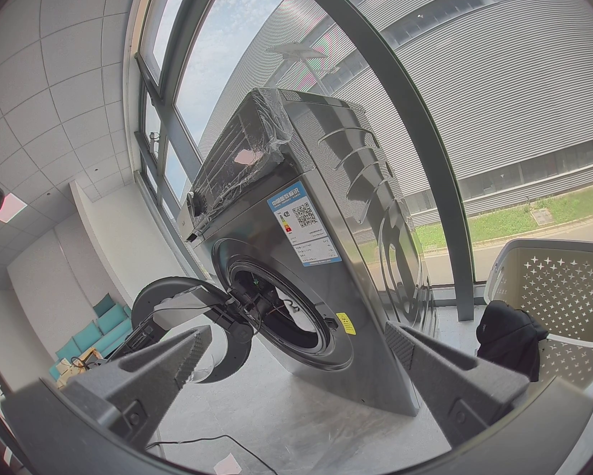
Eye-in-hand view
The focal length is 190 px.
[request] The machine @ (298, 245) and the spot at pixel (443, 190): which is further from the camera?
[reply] the spot at pixel (443, 190)
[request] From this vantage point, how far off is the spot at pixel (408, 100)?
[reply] 0.339 m
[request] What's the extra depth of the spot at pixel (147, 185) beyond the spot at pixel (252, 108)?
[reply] 3.225 m
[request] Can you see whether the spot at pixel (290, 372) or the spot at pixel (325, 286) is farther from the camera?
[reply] the spot at pixel (290, 372)
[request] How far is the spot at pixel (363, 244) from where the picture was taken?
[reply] 0.251 m
